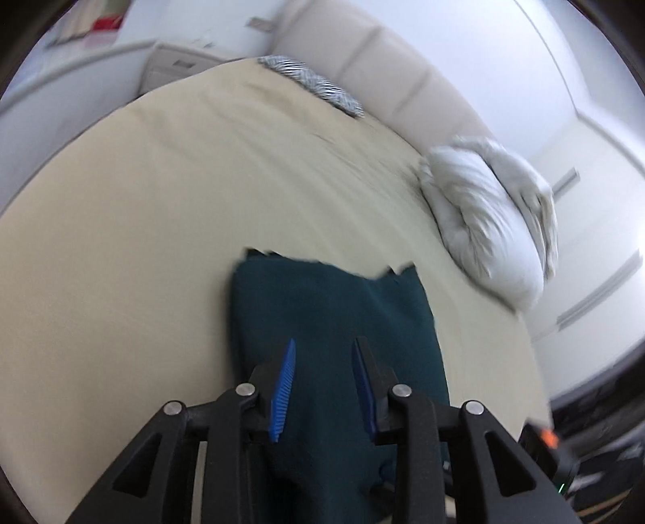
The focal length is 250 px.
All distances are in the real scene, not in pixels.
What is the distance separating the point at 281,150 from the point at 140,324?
1.178 ft

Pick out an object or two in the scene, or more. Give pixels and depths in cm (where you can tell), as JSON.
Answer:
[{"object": "white crumpled pillow", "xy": [483, 217], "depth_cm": 54.3}, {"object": "padded headboard", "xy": [383, 68]}, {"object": "zebra-striped cushion", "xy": [315, 84], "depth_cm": 91.2}, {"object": "beige bed sheet", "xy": [161, 201], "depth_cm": 19.5}, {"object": "dark teal knit garment", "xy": [334, 306], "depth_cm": 19.5}]

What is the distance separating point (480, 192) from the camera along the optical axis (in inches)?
22.43

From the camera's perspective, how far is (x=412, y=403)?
0.069 m

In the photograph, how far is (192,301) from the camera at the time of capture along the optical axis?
0.170m

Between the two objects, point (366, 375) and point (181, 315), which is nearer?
point (366, 375)

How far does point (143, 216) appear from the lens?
0.176 m

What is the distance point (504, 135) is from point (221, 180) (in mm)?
2326

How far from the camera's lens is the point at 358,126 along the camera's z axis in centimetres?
94.5

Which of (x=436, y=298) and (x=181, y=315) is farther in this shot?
(x=436, y=298)

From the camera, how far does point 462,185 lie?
0.621 metres

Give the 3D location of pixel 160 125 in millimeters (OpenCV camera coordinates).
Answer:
(-235, -220, 247)

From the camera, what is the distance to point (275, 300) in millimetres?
182

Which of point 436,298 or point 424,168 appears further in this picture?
point 424,168

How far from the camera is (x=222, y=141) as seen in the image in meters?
0.305

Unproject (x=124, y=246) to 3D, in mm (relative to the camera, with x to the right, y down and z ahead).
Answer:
(-163, -26, 153)

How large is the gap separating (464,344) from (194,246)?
0.449 m

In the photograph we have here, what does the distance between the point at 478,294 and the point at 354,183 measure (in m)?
0.462
